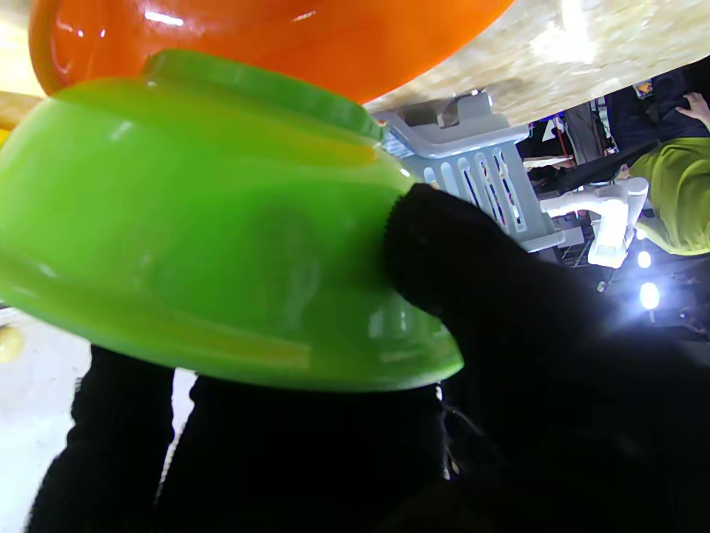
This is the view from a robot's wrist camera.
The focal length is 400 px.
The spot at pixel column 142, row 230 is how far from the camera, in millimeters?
About 71 mm.
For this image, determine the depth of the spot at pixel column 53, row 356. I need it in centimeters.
About 48.0 cm.
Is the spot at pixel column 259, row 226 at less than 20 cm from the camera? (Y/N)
Y.
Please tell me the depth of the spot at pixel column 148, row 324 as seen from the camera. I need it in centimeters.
About 6.9 cm.
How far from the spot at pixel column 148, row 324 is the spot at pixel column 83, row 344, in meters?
About 0.573 m.
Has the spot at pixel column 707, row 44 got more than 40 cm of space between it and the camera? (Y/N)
Y.
